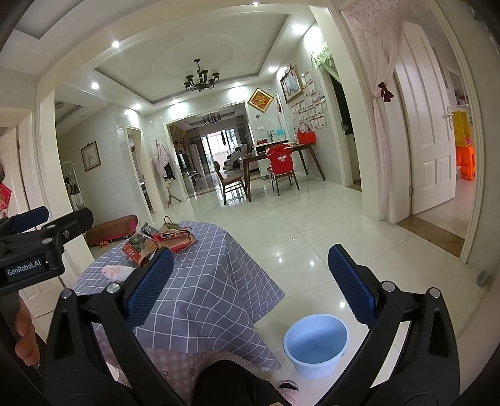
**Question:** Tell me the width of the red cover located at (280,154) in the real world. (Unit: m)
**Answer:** 0.35

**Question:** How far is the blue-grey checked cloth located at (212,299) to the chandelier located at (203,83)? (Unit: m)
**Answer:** 3.36

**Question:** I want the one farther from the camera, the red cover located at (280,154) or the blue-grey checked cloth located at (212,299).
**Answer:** red cover

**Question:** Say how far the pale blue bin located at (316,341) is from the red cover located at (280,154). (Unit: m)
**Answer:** 2.70

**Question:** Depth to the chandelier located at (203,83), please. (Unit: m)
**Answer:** 2.88

